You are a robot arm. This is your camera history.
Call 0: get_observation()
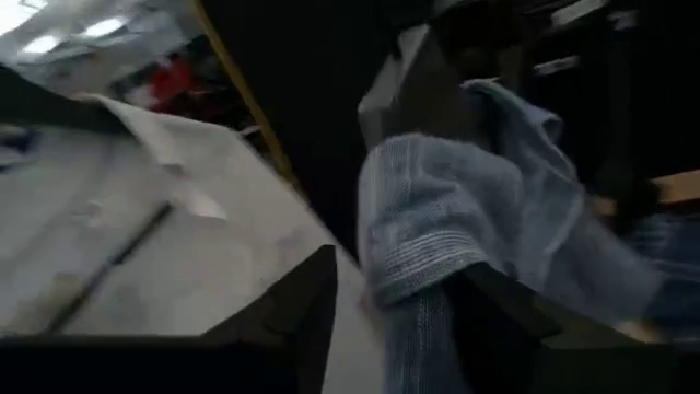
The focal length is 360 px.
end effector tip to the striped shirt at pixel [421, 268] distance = 22mm.
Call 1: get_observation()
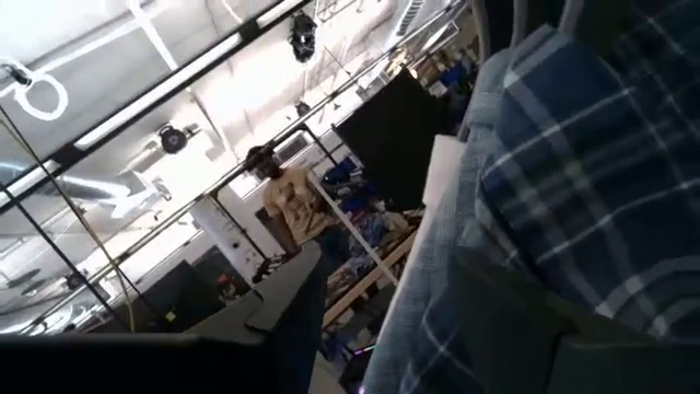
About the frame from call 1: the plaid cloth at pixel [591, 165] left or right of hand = Right.
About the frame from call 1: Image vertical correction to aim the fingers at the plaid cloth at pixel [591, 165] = Up.
